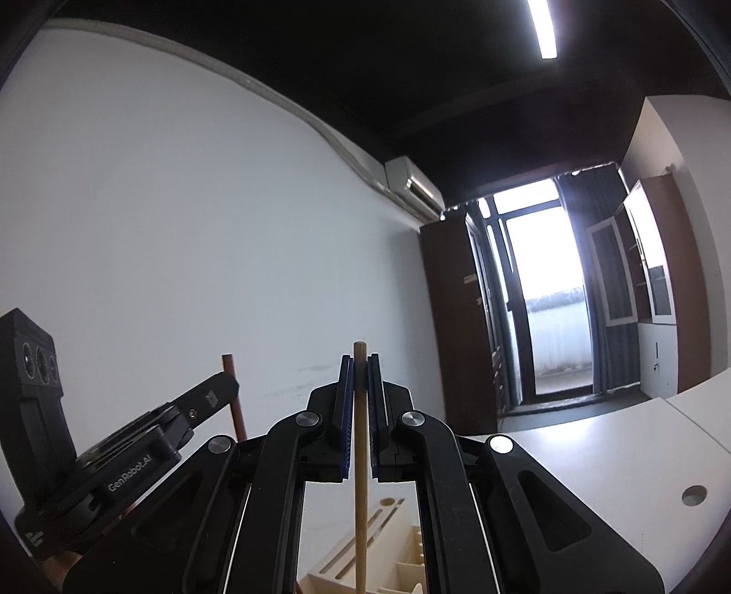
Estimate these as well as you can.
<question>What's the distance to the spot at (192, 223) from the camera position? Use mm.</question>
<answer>about 731 millimetres</answer>
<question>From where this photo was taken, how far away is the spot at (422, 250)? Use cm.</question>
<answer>about 227.0 centimetres</answer>
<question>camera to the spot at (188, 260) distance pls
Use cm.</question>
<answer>about 70.8 centimetres</answer>
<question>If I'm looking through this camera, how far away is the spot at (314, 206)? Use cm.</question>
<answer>about 125.6 centimetres</answer>
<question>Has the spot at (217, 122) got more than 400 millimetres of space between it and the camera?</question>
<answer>yes</answer>
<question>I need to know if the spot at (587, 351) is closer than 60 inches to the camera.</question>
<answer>no</answer>
